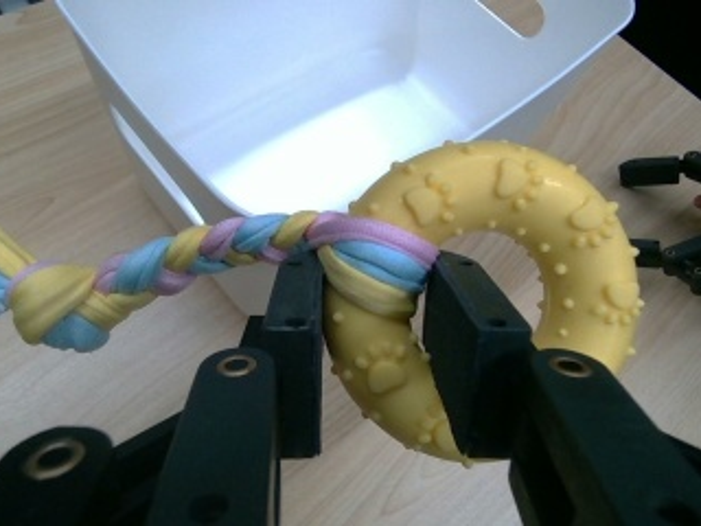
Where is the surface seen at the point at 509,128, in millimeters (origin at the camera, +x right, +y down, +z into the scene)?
(77, -65, 234)

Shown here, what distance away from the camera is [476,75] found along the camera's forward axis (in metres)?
0.365

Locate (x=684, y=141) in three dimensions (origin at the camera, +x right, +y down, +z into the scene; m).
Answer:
(0.304, -0.111, 0.444)

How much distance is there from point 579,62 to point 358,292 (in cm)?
20.8

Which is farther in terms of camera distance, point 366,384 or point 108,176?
point 108,176

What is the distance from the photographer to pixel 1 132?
12.59 inches

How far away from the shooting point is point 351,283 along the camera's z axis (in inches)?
3.31

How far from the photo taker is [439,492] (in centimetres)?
27.9

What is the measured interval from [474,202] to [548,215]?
14 mm

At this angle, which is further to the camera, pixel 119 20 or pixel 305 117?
pixel 305 117

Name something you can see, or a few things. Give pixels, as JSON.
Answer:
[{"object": "yellow ring toy", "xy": [579, 250]}]

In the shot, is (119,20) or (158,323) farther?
(158,323)

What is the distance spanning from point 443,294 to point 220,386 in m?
0.042

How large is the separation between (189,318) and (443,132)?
9.62 inches

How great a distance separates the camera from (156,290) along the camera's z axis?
0.286ft

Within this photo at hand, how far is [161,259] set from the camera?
0.278 ft

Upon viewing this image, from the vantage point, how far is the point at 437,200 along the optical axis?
8.4 cm

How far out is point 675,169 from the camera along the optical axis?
0.373 metres
